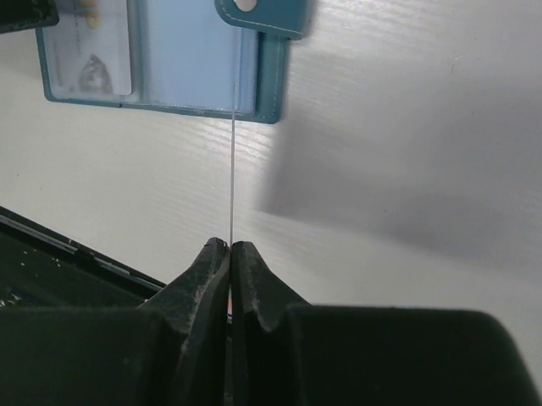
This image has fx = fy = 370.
Operator: Between the spot at [293, 90] and the spot at [50, 158], which is further from where the shot was taken? Answer in a sentence.
Robot: From the camera's viewpoint, the farther of the spot at [50, 158] and the spot at [293, 90] is the spot at [50, 158].
Operator: the depth at the spot at [450, 304]? [centimetres] Answer in a sentence.
Robot: Measured from the camera, the spot at [450, 304] is 20 cm away.
Operator: Please verify whether the lens is less than 30 cm from the spot at [423, 127].
Robot: Yes
Operator: What is the depth value of the spot at [242, 244]? [centimetres] Answer in a sentence.
Robot: The spot at [242, 244] sits 13 cm from the camera.
Operator: Where along the depth axis is the spot at [226, 211], counting from the camera? [centimetres] Answer in a sentence.
Robot: The range from the camera to the spot at [226, 211] is 22 cm.
